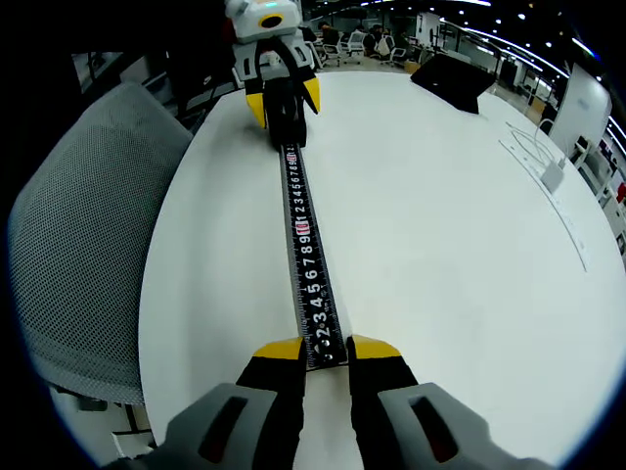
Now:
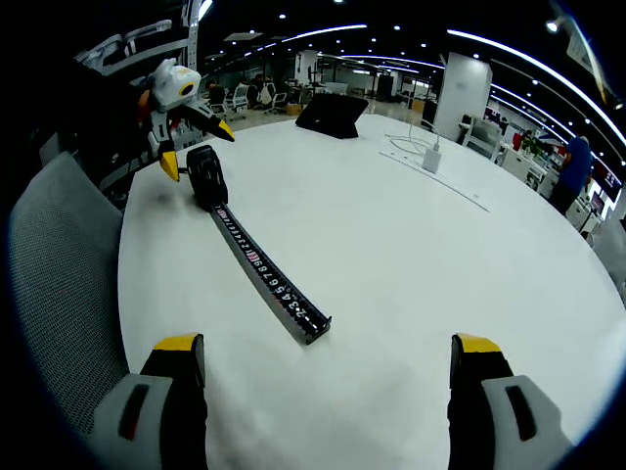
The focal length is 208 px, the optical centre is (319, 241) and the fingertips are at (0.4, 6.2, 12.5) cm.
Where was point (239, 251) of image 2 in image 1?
[288, 214]
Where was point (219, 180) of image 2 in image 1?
[298, 118]
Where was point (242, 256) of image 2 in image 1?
[289, 222]
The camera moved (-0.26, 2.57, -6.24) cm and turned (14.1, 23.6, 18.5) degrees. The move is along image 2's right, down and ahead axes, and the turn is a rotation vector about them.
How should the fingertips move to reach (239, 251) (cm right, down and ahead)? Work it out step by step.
In image 1: (288, 214)
Lens distortion: too large to triangulate
Depth ≈ 21.3 cm
Right of the camera ≈ -8.7 cm
Down from the camera ≈ 1.1 cm
From the fingertips = (right, down, depth) - fingertips = (-8.7, 1.1, 21.3) - (0.4, 6.2, 12.5) = (-9.1, -5.1, 8.8) cm
Between the fingers? no
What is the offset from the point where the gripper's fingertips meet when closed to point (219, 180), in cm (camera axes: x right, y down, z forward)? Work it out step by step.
In image 1: (298, 118)
Lens distortion: too large to triangulate
Depth ≈ 26.1 cm
Right of the camera ≈ -14.2 cm
Down from the camera ≈ -8.5 cm
From the fingertips = (right, down, depth) - fingertips = (-14.2, -8.5, 26.1) - (0.4, 6.2, 12.5) = (-14.6, -14.7, 13.6) cm
Between the fingers? no
